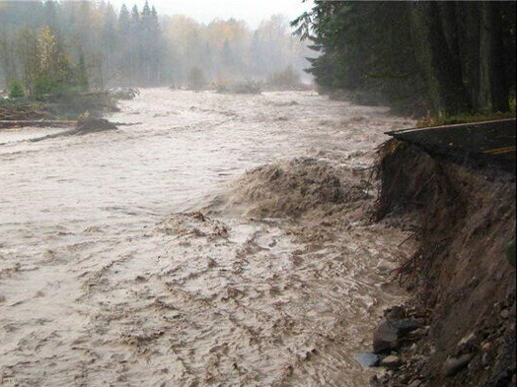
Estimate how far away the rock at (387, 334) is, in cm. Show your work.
Edges: (384, 319), (383, 351)
Actual span ≈ 24.4 cm
Span in the image = √((384 - 383)² + (351 - 319)²) = 32 px
Focal length ≈ 540 px
Depth = focal length × actual span / span in the image = 540 × 24.4 / 32 = 411.8 cm
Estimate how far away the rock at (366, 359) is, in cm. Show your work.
Edges: (354, 359), (379, 359)
Actual span ≈ 18.7 cm
Span in the image = 379 - 354 = 25 px
Depth = focal length × actual span / span in the image = 540 × 18.7 / 25 = 403.9 cm
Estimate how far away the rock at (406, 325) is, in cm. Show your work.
Edges: (392, 325), (423, 321)
Actual span ≈ 23.9 cm
Span in the image = √((423 - 392)² + (325 - 321)²) = 31 px
Depth = focal length × actual span / span in the image = 540 × 23.9 / 31 = 416.3 cm
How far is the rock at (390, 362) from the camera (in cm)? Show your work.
Edges: (380, 360), (400, 362)
Actual span ≈ 14.5 cm
Span in the image = √((400 - 380)² + (362 - 360)²) = 20 px
Depth = focal length × actual span / span in the image = 540 × 14.5 / 20 = 391.5 cm
